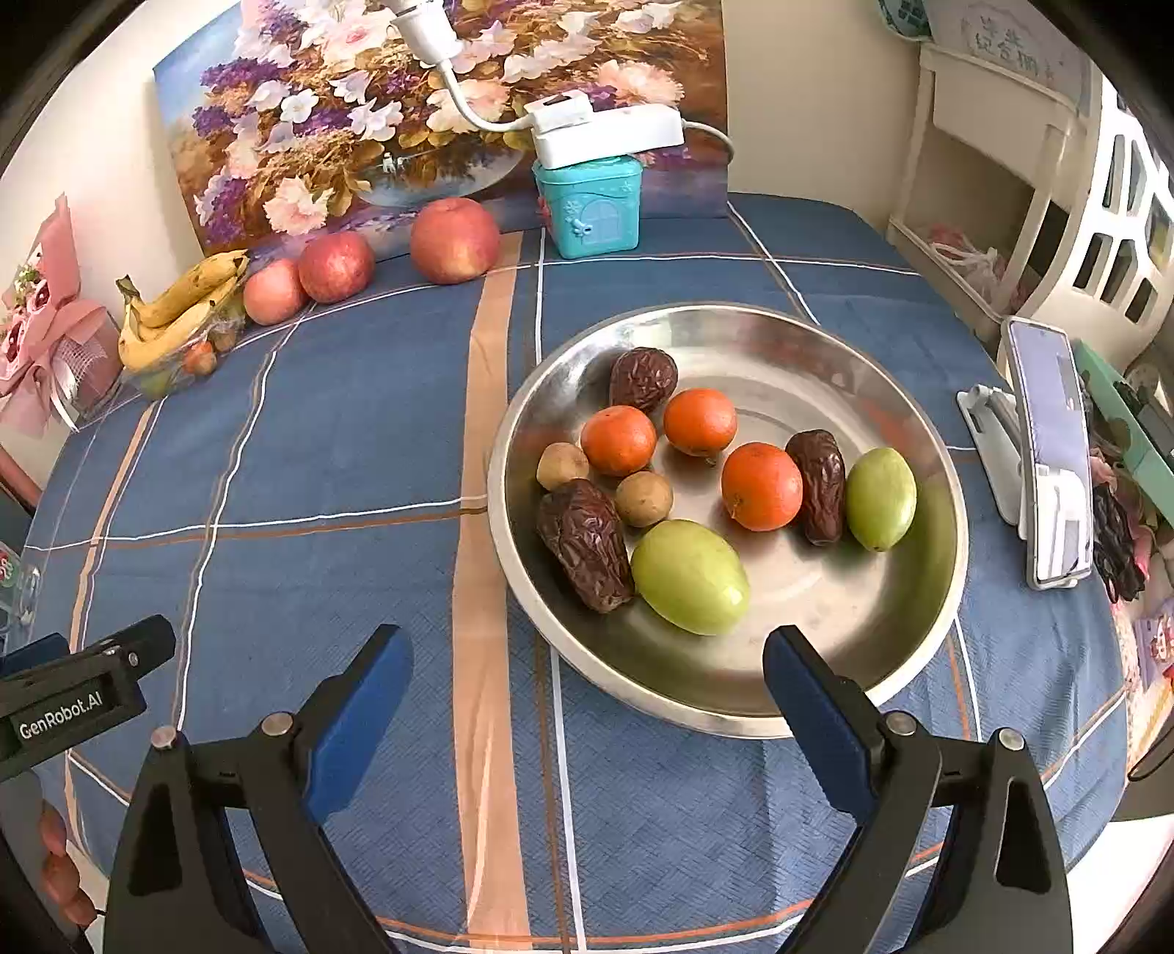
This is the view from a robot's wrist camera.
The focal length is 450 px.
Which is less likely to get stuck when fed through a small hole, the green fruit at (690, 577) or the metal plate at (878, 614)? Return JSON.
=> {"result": "the green fruit"}
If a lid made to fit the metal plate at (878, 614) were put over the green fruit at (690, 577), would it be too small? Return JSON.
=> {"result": "no"}
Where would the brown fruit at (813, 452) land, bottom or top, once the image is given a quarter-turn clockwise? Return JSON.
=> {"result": "bottom"}
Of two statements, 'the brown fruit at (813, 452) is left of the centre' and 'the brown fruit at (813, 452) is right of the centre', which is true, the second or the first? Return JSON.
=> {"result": "the second"}
